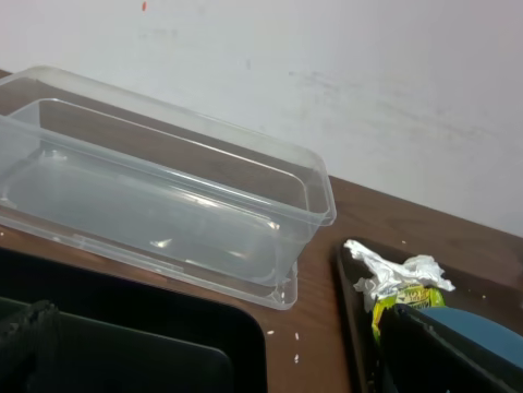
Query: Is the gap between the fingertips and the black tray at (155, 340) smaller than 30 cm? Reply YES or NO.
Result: YES
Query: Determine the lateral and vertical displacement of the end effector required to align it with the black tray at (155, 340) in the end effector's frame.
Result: left by 4.9 cm and down by 14.0 cm
